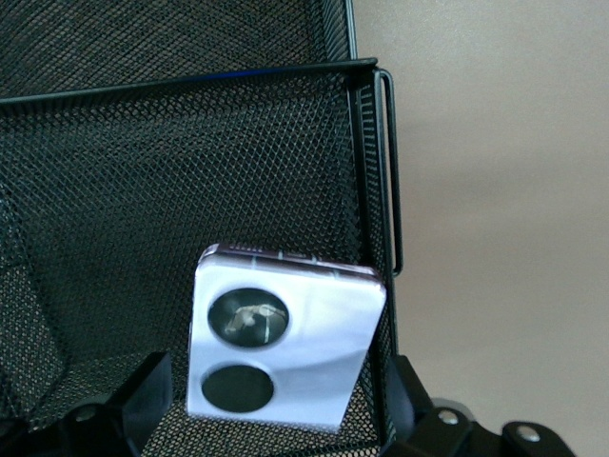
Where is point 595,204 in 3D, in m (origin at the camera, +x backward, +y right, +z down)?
(-0.318, 0.252, -0.023)

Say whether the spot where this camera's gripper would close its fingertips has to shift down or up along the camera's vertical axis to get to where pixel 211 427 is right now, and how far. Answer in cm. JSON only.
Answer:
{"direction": "down", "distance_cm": 5.7}

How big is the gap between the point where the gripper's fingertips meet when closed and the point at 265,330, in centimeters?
1.7

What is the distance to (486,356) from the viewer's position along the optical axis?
0.352m

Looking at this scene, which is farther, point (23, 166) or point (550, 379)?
point (550, 379)

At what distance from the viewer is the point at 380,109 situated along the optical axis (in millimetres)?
135

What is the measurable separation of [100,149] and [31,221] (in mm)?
77

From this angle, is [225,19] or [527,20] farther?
[527,20]

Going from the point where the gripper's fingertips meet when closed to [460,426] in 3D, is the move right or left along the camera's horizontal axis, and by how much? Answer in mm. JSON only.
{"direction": "right", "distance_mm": 53}

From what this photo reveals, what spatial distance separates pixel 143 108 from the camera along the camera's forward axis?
138 mm

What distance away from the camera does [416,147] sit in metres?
0.289

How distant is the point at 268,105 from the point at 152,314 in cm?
19.1

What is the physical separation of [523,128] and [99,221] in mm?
341

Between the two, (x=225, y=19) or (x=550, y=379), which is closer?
(x=225, y=19)

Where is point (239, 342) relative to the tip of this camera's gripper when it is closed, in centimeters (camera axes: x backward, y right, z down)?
(-0.3, -2.0, -0.9)

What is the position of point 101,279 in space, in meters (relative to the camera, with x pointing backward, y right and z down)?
(-0.289, -0.163, 0.039)

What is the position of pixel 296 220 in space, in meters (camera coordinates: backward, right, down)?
(-0.290, -0.008, -0.008)

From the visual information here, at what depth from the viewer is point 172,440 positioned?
0.213 m

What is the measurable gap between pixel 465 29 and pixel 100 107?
25.8 centimetres

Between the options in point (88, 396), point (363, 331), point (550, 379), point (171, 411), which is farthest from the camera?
point (550, 379)

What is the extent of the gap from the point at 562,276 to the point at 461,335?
10.6cm

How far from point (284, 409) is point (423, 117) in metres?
0.228

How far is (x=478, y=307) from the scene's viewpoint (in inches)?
13.21

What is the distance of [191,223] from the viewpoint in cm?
28.4

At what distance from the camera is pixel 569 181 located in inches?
12.20

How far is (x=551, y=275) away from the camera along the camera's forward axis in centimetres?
33.4

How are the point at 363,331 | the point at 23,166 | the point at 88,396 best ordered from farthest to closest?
the point at 88,396 → the point at 23,166 → the point at 363,331
